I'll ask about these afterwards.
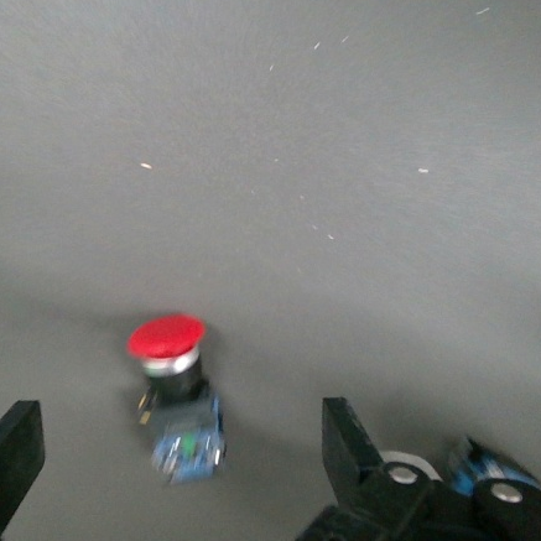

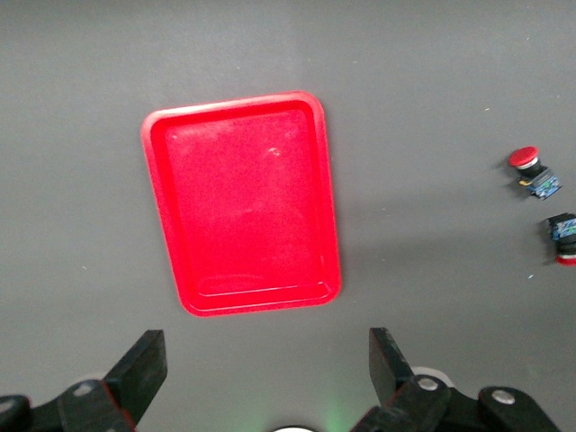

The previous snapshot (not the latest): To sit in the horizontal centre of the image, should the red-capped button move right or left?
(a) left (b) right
(b)

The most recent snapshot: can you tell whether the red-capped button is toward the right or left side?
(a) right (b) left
(a)

